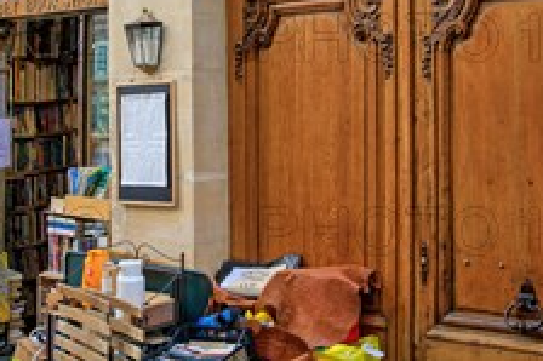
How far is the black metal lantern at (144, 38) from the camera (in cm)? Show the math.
Edge pixels: (143, 11), (154, 72)
Real span ≈ 39.3 cm
Span in the image = √((154 − 143)² + (72 − 11)²) = 62 px
Focal length ≈ 880 px
Depth = focal length × real span / span in the image = 880 × 39.3 / 62 = 557.8 cm
